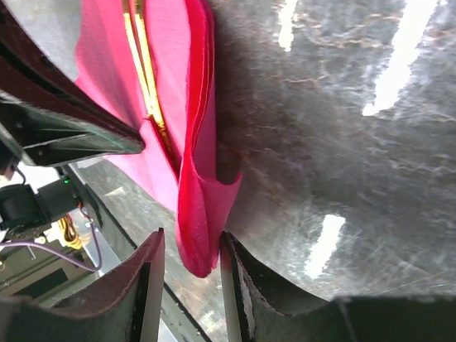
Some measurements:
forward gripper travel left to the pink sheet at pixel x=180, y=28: 6.4 cm
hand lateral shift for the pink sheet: 0.5 cm to the left
